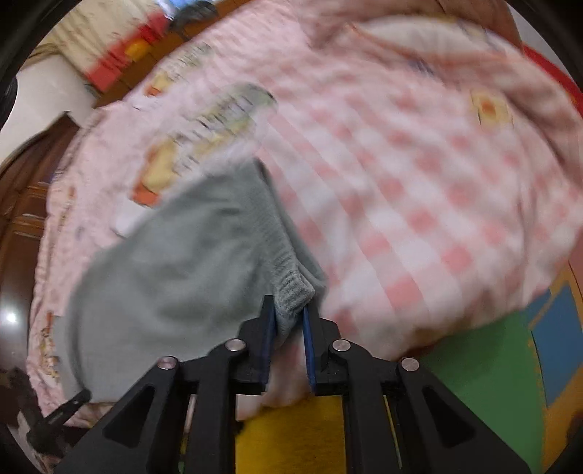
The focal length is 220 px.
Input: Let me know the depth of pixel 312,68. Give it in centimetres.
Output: The depth of pixel 312,68 is 24.0 centimetres.
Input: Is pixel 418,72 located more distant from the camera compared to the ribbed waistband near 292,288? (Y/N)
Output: Y
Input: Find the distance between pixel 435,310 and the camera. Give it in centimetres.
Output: The estimated depth of pixel 435,310 from the camera is 9.0 centimetres.
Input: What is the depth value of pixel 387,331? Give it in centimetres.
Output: Pixel 387,331 has a depth from the camera of 9.6 centimetres.
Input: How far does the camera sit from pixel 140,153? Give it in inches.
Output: Looking through the camera, pixel 140,153 is about 14.4 inches away.
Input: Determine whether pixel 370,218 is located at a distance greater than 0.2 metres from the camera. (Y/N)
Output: N
